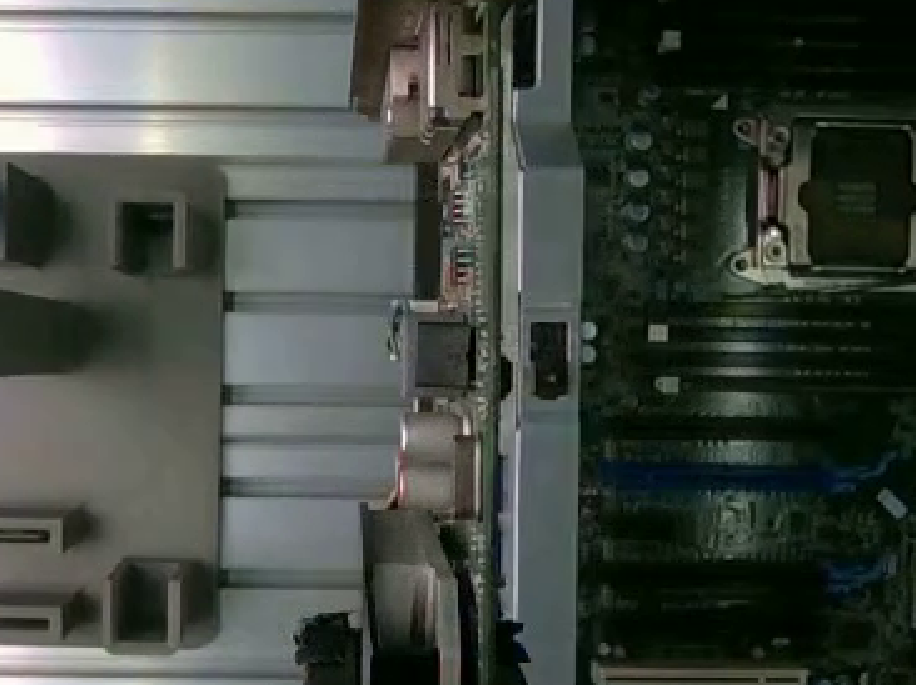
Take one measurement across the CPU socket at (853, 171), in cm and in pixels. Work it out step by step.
Physical span ≈ 7.3 cm
Endpoints: (851, 287), (855, 107)
Span in the image = √((855 − 851)² + (287 − 107)²) = 180 px
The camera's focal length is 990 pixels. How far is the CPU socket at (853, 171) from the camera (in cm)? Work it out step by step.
Distance = focal length × physical span ÷ span in the image = 990 × 7.3 ÷ 180 = 40.1 cm
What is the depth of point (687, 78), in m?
0.397
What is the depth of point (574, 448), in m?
0.255
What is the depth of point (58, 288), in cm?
41.4
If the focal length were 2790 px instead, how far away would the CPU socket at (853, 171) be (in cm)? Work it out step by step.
Distance = focal length × physical span ÷ span in the image = 2790 × 7.3 ÷ 180 = 113.2 cm
